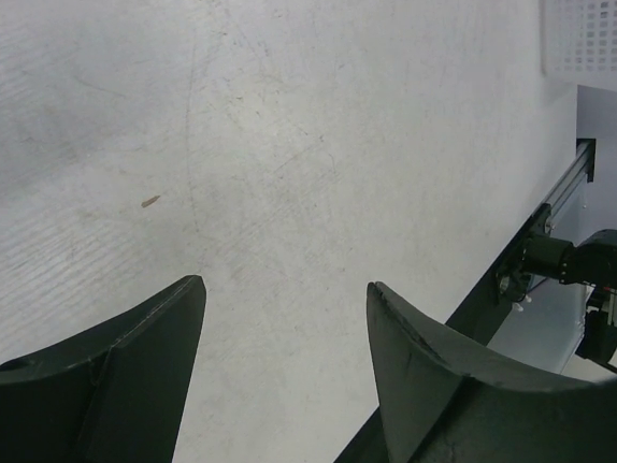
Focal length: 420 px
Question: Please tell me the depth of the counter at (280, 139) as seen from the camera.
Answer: Approx. 30.9 cm

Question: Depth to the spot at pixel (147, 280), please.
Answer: Approx. 25.9 cm

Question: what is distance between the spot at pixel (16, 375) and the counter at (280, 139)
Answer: Approx. 26.4 cm

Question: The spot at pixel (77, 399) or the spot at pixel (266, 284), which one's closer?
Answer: The spot at pixel (77, 399)

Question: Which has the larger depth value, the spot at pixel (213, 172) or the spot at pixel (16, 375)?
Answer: The spot at pixel (213, 172)

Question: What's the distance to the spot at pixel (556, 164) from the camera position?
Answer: Approx. 71.0 cm

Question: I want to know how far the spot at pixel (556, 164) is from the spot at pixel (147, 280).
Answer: Approx. 69.7 cm

